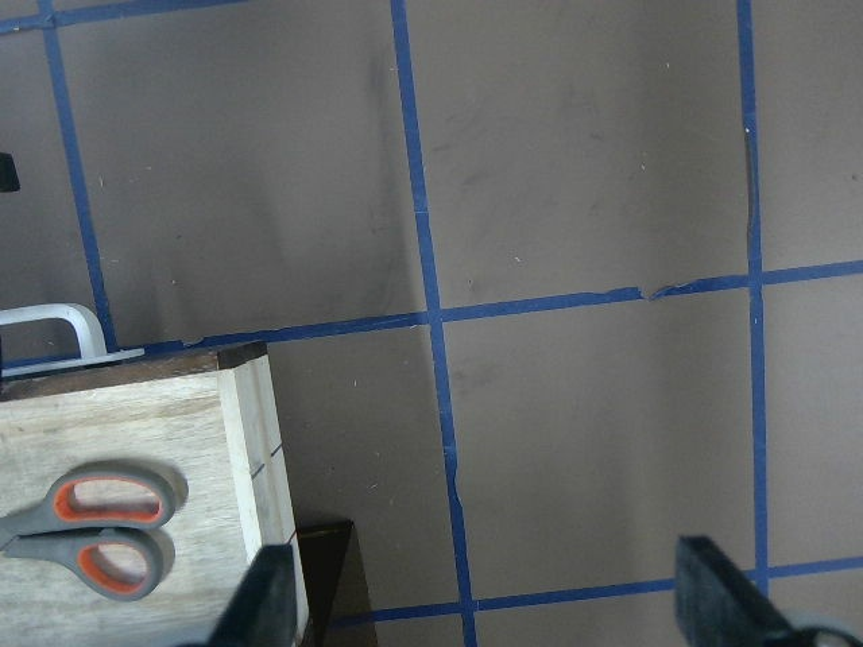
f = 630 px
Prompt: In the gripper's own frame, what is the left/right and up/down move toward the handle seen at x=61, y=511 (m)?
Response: Left: 0.23 m; down: 0.07 m.

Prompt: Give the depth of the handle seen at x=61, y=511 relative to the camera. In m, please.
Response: 0.36 m.

